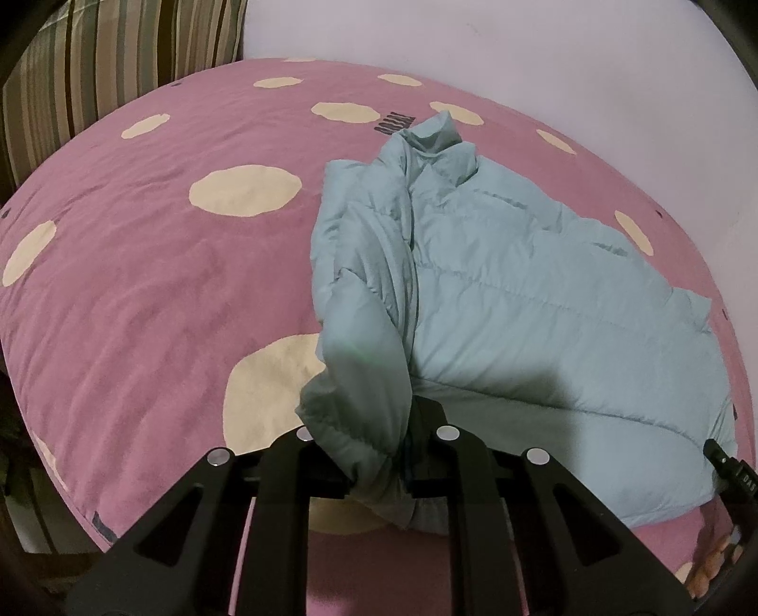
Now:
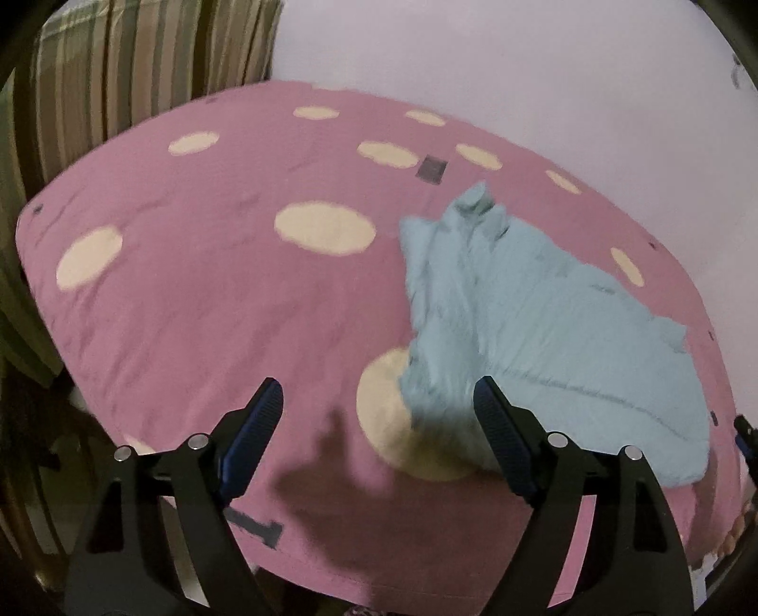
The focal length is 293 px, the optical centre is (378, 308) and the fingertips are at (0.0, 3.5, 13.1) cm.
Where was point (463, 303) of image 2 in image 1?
[388, 263]
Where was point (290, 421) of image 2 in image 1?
[148, 432]
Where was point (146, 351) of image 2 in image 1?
[47, 341]
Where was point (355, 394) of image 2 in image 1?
[222, 400]
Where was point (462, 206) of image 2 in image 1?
[411, 138]
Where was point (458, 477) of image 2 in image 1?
[361, 531]
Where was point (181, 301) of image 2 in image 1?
[83, 285]
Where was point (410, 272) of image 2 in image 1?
[318, 226]
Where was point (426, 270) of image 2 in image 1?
[341, 219]
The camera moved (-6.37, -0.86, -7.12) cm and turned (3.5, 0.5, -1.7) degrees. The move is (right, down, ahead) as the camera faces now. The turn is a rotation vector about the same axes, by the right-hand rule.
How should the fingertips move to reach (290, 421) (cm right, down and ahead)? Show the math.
Same point in image 1: (148, 432)
Lens distortion: too large to triangulate
Depth ≈ 17.1 cm
Right of the camera ≈ -5.6 cm
Down from the camera ≈ 7.3 cm
Offset = (right, down, depth) − fingertips = (-5.6, 7.3, 17.1) − (0.0, 3.5, 13.1) = (-5.6, 3.8, 4.0) cm
Is that point where the fingertips would close? no
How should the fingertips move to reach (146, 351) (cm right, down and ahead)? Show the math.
Same point in image 1: (47, 341)
Lens distortion: too large to triangulate
Depth ≈ 17.1 cm
Right of the camera ≈ -18.0 cm
Down from the camera ≈ 3.3 cm
Offset = (right, down, depth) − fingertips = (-18.0, 3.3, 17.1) − (0.0, 3.5, 13.1) = (-18.0, -0.2, 4.0) cm
Is that point where the fingertips would close? no
